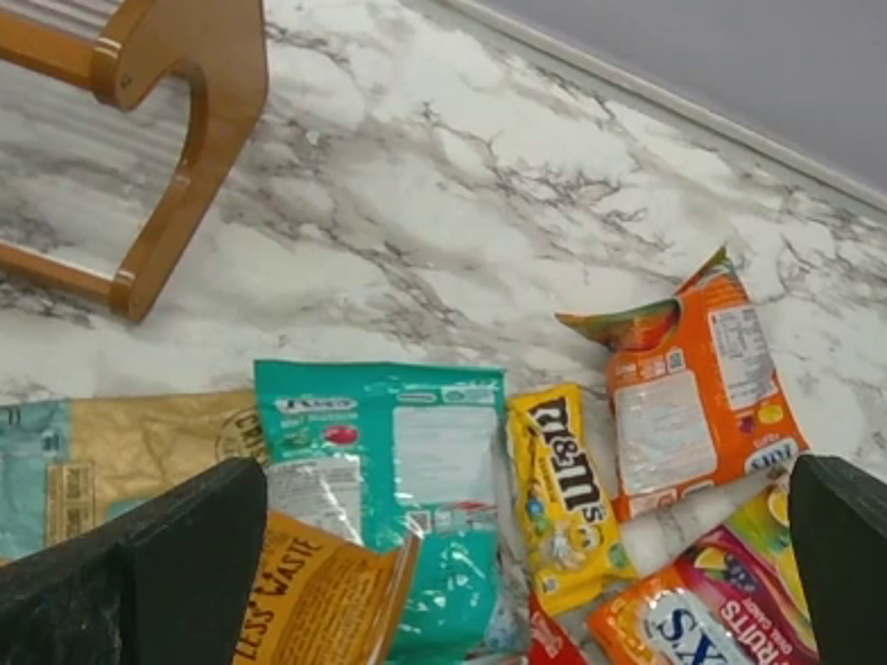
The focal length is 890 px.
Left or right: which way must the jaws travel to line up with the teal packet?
left
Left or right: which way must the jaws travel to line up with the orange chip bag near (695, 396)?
right
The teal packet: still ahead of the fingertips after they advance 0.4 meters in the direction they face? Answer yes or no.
no
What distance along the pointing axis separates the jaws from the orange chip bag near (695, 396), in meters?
~0.234 meters
